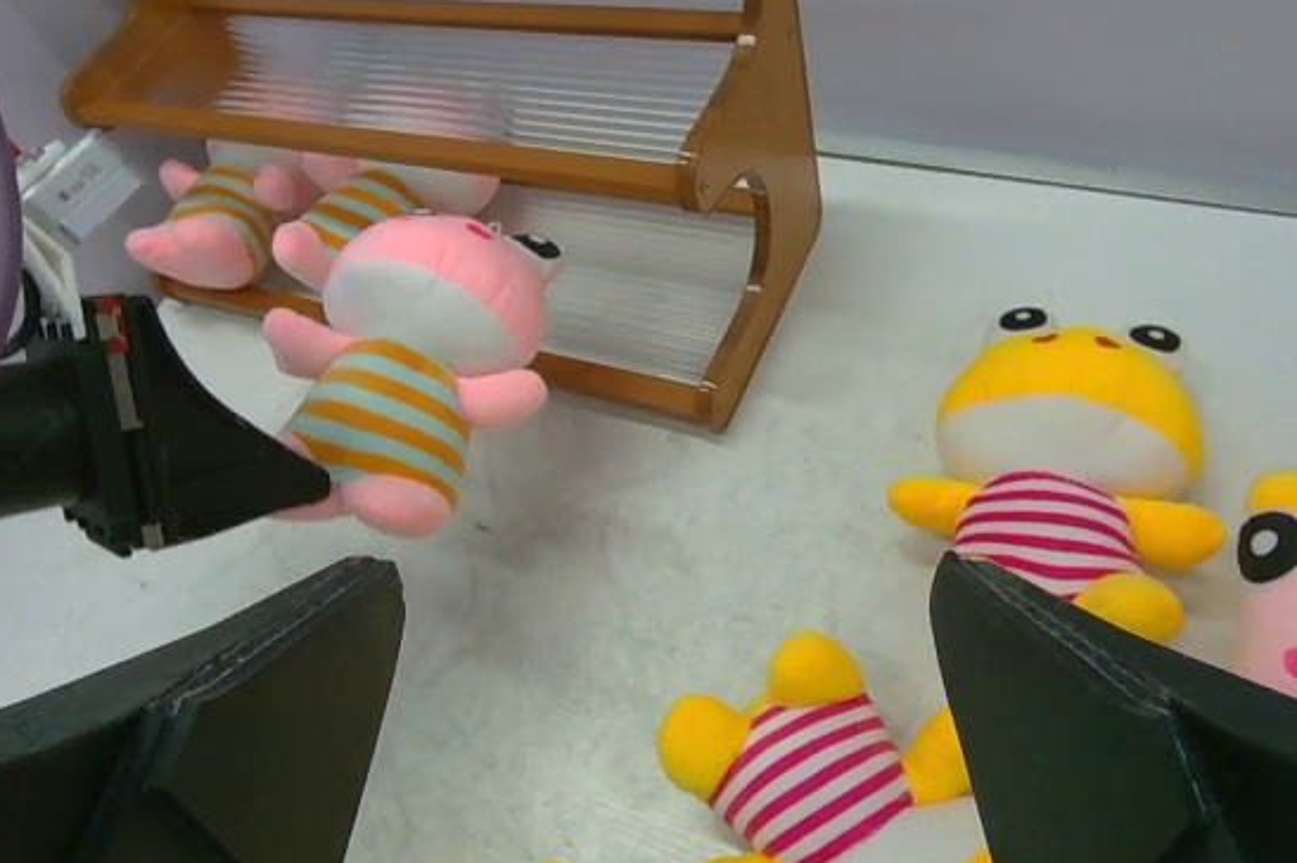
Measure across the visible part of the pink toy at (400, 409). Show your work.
Physical size: about 15.4 cm
Opposite edges: (389, 531), (420, 215)
Size in pixels = sqrt((420 - 389)^2 + (531 - 215)^2) = 318 px
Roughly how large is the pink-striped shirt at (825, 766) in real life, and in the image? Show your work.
Physical size: about 7.4 cm
Opposite edges: (740, 832), (881, 723)
Size in pixels = sqrt((881 - 740)^2 + (832 - 723)^2) = 178 px
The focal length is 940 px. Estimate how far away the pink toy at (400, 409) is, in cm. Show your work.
Depth = focal length * physical size / size in pixels = 940 * 15.4 / 318 = 45.5 cm
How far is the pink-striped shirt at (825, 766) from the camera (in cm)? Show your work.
Depth = focal length * physical size / size in pixels = 940 * 7.4 / 178 = 39.1 cm
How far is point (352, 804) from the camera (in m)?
0.13
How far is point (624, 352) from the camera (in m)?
0.61
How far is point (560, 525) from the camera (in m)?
0.55
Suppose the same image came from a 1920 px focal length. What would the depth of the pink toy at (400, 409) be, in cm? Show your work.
Depth = focal length * physical size / size in pixels = 1920 * 15.4 / 318 = 93.0 cm
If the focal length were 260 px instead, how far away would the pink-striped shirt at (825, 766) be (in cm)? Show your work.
Depth = focal length * physical size / size in pixels = 260 * 7.4 / 178 = 10.8 cm
